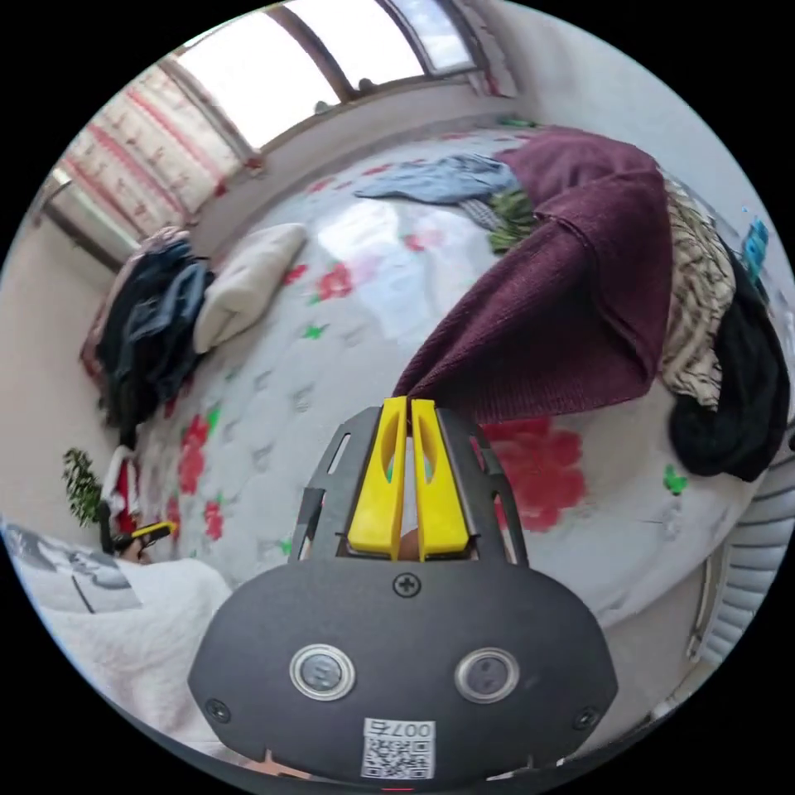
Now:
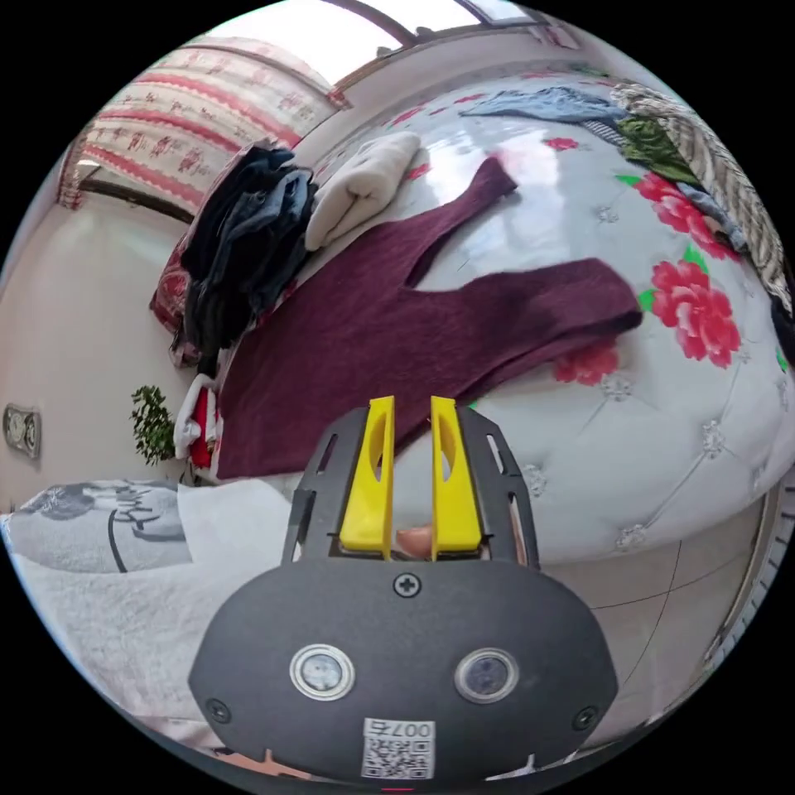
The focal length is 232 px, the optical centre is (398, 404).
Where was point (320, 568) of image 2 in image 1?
on the gripper
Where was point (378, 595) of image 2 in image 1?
on the gripper
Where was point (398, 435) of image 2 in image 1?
hidden
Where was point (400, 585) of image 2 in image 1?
on the gripper
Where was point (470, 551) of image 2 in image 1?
on the gripper
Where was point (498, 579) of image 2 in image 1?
on the gripper
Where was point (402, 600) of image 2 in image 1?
on the gripper
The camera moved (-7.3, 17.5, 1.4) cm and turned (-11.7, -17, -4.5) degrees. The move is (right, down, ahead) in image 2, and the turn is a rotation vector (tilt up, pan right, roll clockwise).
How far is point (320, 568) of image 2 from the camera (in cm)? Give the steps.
Same point in image 1: it moves with the camera, so can't triangulate
Depth by eye ≈ 4.7 cm
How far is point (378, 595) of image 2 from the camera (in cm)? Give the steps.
Same point in image 1: it moves with the camera, so can't triangulate
Depth by eye ≈ 4.2 cm
